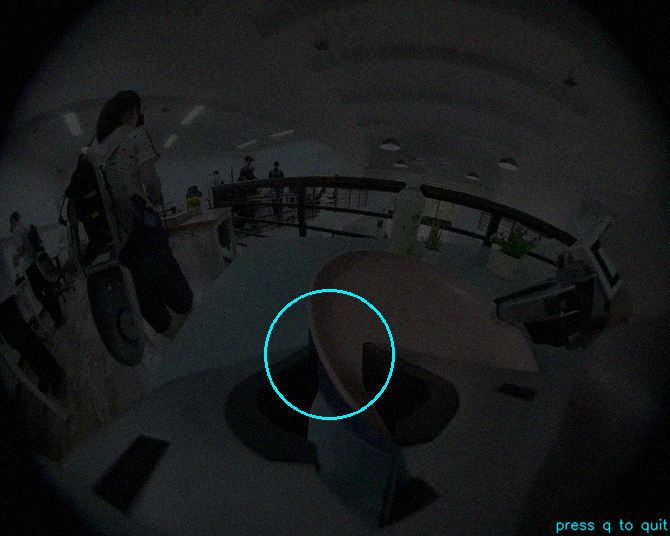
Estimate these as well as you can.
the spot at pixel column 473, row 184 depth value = 486.5 cm
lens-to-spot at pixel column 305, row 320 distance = 25.3 cm
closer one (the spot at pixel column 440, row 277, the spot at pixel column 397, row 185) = The spot at pixel column 440, row 277
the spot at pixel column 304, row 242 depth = 54.3 cm
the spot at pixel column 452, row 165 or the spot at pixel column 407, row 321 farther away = The spot at pixel column 452, row 165
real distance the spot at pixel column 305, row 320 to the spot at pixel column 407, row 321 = 16.3 cm
